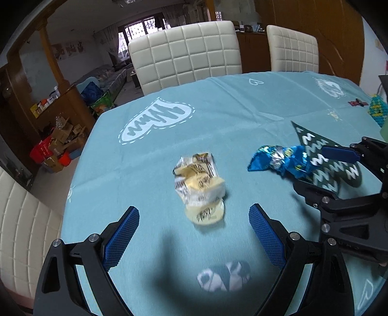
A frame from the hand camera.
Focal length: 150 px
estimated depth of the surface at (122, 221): 8.7 cm
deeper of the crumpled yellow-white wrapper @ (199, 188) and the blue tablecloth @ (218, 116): The blue tablecloth
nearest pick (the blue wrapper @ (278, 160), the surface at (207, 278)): The surface at (207, 278)
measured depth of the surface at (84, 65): 253.1 cm
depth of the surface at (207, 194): 14.6 cm
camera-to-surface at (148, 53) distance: 39.1 cm
